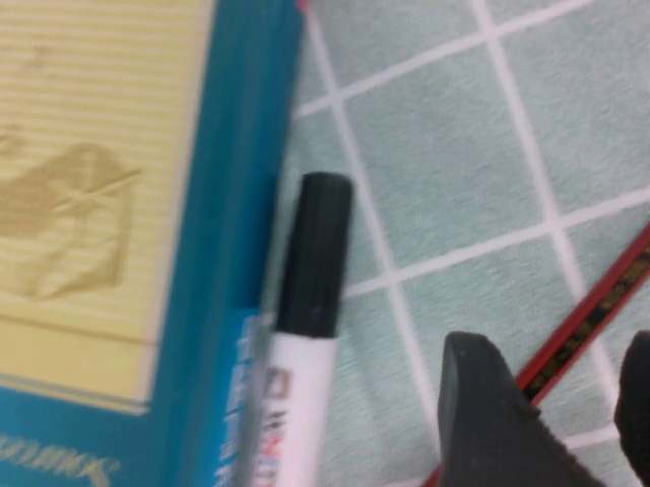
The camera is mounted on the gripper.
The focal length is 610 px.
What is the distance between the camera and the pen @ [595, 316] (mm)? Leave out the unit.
141

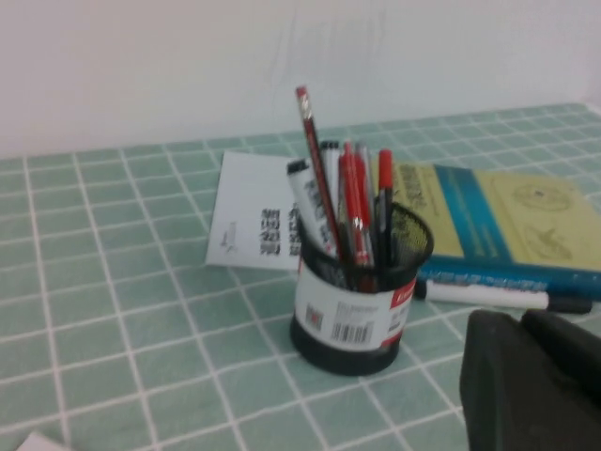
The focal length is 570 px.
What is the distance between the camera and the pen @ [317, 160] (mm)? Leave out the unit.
350

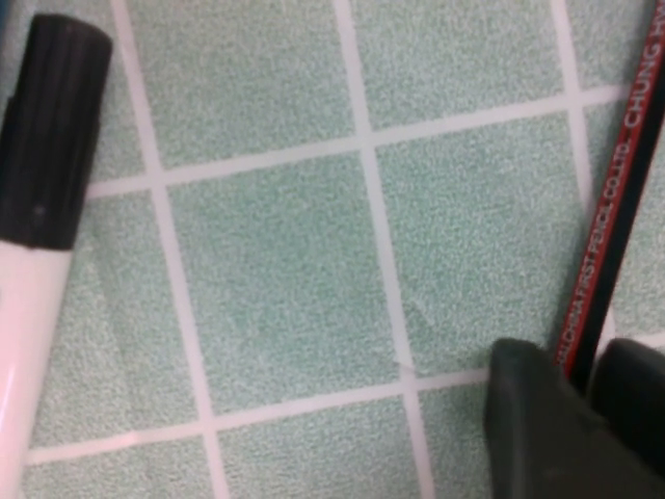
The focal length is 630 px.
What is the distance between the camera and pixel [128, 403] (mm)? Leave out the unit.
123

